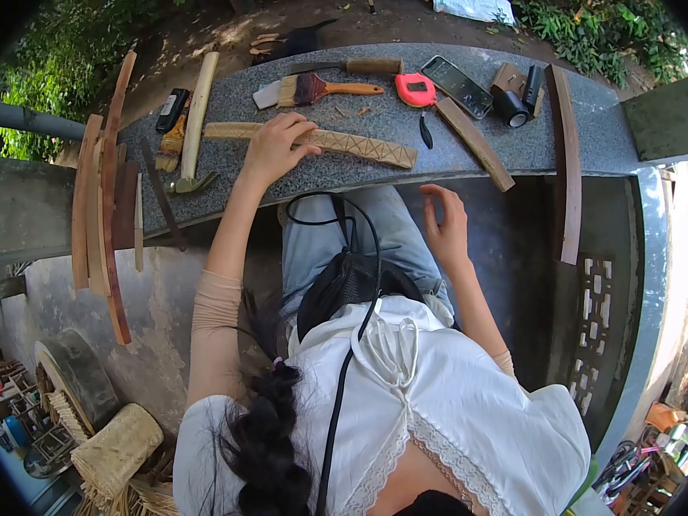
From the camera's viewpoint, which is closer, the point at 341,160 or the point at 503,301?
the point at 341,160

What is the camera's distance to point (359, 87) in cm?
39.9

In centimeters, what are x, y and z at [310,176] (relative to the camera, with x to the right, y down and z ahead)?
(-5.6, -13.7, 42.5)

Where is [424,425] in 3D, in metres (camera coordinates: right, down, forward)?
(0.061, 0.129, 0.166)

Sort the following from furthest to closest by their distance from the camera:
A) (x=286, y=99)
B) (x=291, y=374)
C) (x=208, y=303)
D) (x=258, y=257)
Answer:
(x=258, y=257) → (x=286, y=99) → (x=208, y=303) → (x=291, y=374)

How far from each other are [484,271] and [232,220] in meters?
1.004

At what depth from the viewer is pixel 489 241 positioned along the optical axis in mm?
995

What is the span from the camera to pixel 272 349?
0.239 metres

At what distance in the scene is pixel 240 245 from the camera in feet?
1.138

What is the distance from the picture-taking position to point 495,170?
391 millimetres

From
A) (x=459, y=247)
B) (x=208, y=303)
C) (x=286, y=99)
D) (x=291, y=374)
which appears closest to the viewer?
(x=291, y=374)

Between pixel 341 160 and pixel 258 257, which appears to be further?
pixel 258 257

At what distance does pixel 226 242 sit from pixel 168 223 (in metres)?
0.225

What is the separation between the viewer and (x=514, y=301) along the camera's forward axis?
1.012m

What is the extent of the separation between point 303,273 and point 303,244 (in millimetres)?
61

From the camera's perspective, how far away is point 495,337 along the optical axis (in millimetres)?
342

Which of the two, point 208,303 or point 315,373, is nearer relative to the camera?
point 315,373

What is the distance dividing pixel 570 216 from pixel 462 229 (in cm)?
26.6

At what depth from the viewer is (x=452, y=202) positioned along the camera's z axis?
1.169ft

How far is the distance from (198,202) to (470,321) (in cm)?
51.3

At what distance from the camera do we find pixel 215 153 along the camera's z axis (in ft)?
1.407

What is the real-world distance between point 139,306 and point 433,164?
147.2cm

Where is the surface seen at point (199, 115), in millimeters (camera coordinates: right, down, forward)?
(-279, -274, 396)
